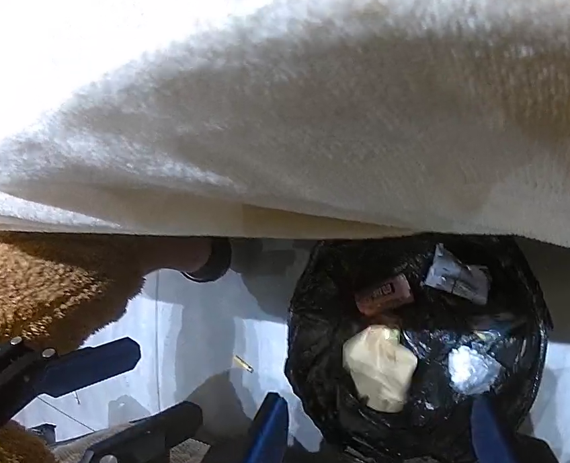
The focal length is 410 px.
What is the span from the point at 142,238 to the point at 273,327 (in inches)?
9.48

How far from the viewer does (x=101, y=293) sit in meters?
0.370

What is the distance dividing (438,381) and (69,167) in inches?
16.93

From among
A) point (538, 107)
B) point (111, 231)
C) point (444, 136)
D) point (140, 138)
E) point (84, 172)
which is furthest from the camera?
point (111, 231)

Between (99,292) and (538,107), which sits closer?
(538,107)

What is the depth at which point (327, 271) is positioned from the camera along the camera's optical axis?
39.6 centimetres

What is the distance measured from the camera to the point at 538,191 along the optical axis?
0.313 ft

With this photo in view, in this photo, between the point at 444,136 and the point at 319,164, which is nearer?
the point at 444,136

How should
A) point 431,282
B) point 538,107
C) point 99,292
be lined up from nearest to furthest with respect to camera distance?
point 538,107 → point 99,292 → point 431,282

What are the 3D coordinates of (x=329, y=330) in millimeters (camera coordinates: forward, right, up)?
(430, 47, -106)

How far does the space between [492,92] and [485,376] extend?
405mm

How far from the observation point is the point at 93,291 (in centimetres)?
36.1

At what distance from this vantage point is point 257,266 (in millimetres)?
599

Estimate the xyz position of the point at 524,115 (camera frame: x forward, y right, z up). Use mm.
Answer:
(65, 42, 23)

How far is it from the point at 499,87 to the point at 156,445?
15.1 cm

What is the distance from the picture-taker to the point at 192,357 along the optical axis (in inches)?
25.78

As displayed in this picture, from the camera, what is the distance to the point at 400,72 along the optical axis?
6.4 centimetres

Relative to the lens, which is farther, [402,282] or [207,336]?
[207,336]

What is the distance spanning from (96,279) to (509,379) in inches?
16.66

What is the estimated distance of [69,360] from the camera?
0.574 ft

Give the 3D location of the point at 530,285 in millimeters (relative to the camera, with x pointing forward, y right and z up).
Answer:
(272, 185, -37)

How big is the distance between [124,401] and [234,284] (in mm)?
392

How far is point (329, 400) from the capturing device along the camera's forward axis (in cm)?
38.7
